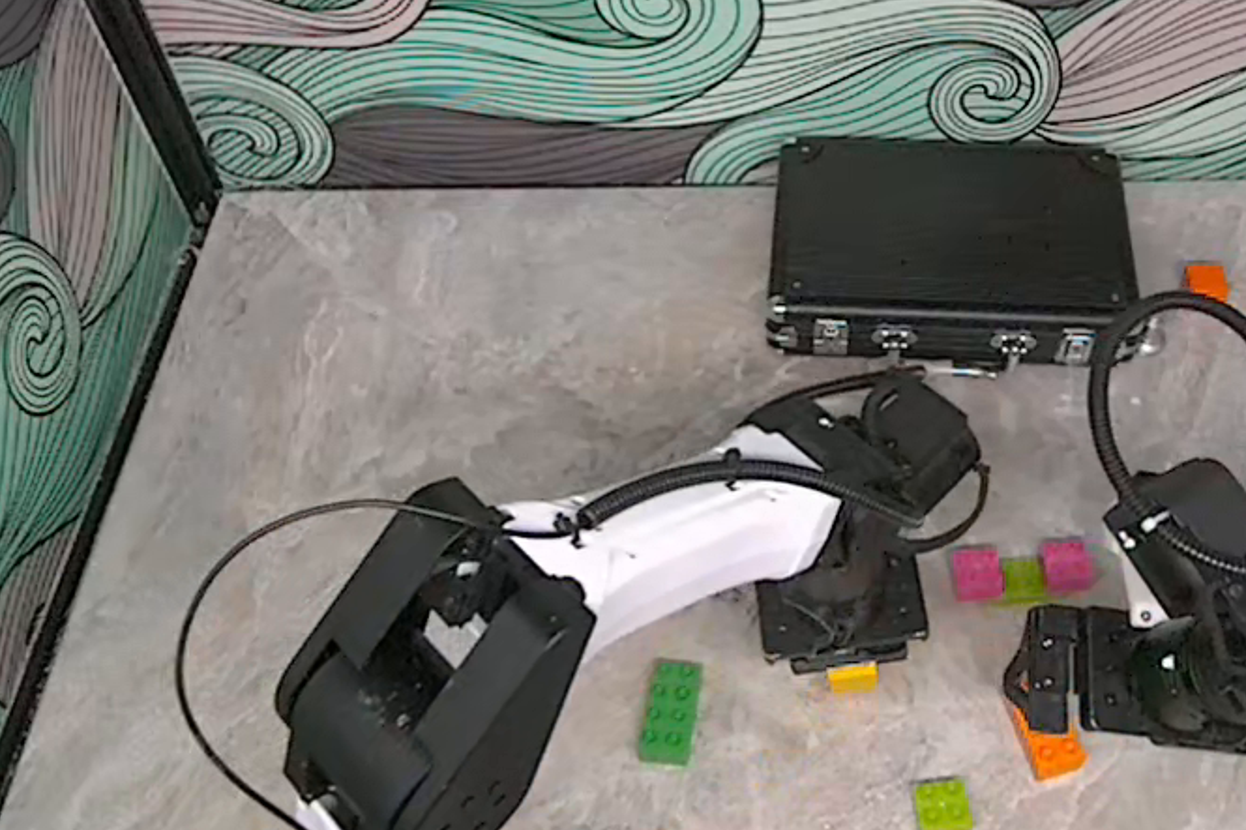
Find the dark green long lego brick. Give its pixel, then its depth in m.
(675, 701), 0.910 m
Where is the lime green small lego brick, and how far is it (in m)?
(941, 808), 0.863 m
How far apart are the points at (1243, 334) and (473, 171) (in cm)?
76.5
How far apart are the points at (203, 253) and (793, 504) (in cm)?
77.7
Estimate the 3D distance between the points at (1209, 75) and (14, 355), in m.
0.984
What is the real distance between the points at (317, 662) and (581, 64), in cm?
73.6
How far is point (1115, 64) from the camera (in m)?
1.185
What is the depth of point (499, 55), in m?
1.186
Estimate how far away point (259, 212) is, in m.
1.227
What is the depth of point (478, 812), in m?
0.515
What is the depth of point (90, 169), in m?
1.099
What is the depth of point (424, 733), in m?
0.505
